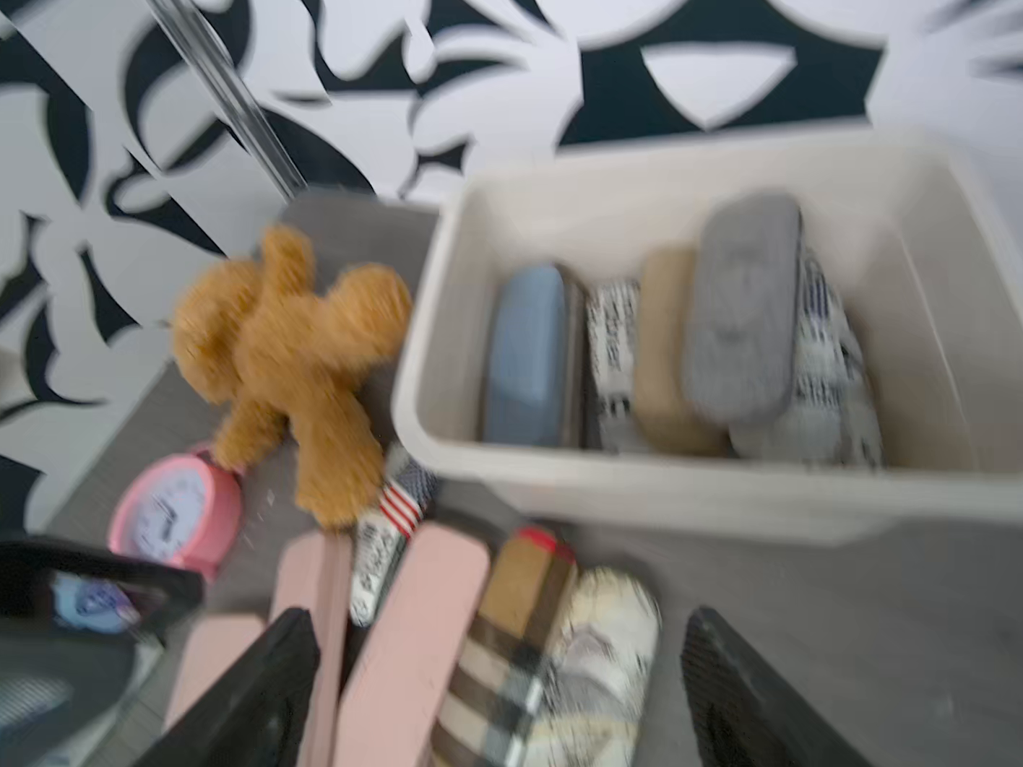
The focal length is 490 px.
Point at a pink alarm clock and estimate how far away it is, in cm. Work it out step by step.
Position in the image: (175, 515)
Opposite edges: (125, 491), (239, 523)
Size in the image = √((239 - 125)² + (523 - 491)²) = 118 px
Physical size ≈ 11.6 cm
Distance = focal length × physical size / size in the image = 490 × 11.6 / 118 = 48.2 cm
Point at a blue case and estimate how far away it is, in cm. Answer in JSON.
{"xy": [524, 358], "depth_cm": 35.6}
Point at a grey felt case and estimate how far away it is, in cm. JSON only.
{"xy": [743, 313], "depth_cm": 29.0}
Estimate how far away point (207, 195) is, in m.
0.657
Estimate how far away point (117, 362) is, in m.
0.600
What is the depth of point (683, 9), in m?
0.384
